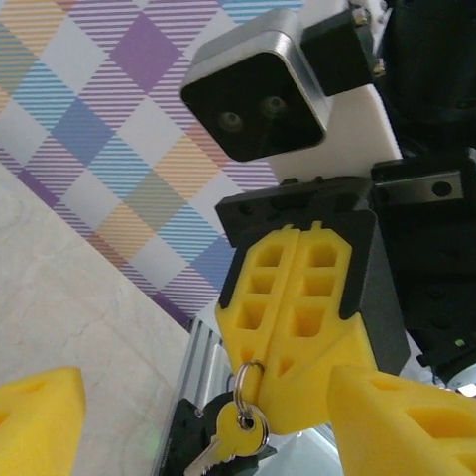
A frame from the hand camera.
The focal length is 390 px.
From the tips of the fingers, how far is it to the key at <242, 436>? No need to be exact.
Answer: 3 cm
